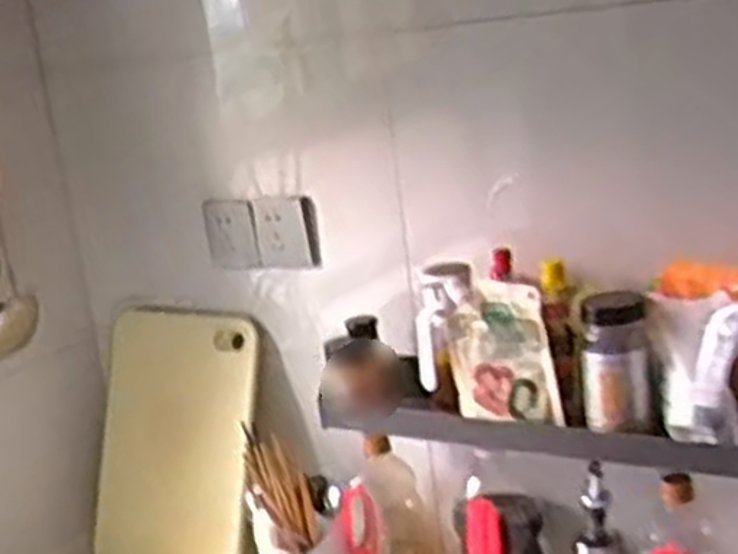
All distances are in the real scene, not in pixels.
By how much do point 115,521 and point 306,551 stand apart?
0.419 m

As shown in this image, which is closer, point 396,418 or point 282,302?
point 396,418

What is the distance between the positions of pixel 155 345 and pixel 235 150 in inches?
27.15

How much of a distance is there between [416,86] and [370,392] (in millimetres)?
938

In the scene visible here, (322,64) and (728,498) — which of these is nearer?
(728,498)

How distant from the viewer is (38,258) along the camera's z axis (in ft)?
5.468

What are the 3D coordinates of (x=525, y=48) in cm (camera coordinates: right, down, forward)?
(25.9, -37.8, 184.9)

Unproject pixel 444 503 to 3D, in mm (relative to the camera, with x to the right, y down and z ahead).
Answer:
(95, 284, 1372)

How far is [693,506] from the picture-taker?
3.624 feet

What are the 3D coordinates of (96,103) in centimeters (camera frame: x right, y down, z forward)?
(-41.5, -26.3, 168.7)

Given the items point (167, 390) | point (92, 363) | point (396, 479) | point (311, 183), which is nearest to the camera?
point (396, 479)

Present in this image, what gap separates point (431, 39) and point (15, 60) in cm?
75.3

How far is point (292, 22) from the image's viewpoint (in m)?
2.180

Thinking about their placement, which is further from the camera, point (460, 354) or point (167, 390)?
point (167, 390)

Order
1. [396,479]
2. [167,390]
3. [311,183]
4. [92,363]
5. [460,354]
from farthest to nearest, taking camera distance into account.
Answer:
[311,183], [92,363], [167,390], [396,479], [460,354]

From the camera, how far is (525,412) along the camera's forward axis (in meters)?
1.140

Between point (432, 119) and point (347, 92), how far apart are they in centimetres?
18.5

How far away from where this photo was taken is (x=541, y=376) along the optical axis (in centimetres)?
112.1

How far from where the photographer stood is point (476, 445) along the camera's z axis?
47.85 inches

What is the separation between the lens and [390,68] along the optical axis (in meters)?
2.077

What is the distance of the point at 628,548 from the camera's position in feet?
3.861

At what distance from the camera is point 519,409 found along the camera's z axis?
1144mm

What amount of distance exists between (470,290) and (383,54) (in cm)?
102.0
